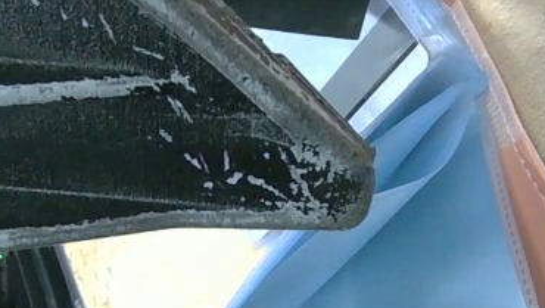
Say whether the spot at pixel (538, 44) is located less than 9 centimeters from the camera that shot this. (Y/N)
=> N.
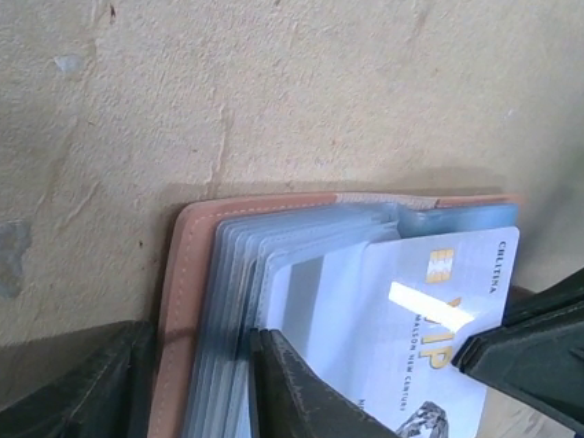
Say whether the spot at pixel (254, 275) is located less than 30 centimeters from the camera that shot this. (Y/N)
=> Y.
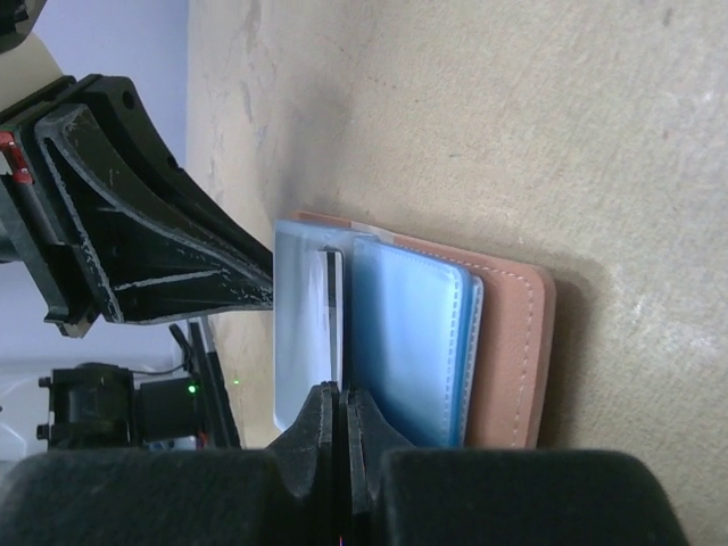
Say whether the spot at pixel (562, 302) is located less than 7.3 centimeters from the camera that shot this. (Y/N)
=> N.
